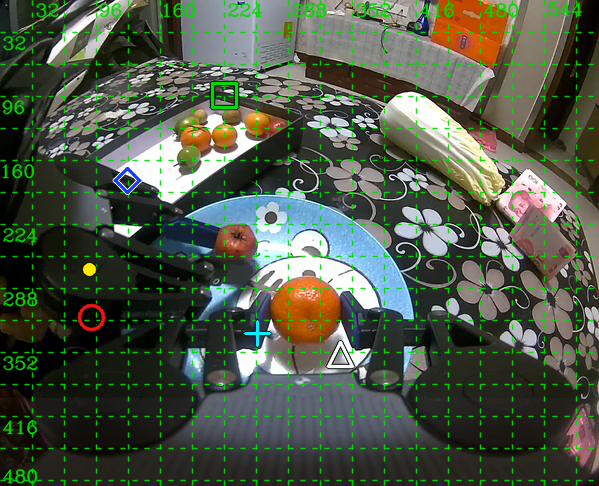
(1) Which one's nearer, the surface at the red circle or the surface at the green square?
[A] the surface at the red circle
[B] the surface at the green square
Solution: [A] the surface at the red circle
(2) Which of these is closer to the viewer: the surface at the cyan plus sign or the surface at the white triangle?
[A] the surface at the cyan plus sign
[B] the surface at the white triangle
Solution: [A] the surface at the cyan plus sign
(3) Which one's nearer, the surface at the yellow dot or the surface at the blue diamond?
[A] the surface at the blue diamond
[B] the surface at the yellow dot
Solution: [B] the surface at the yellow dot
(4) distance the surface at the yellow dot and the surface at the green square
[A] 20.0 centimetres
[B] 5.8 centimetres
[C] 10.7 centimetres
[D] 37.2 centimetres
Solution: [D] 37.2 centimetres
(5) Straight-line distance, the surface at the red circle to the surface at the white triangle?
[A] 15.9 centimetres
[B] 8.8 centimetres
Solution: [A] 15.9 centimetres
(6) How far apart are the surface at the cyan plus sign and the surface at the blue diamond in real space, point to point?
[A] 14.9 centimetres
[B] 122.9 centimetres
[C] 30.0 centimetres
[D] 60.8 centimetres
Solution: [A] 14.9 centimetres
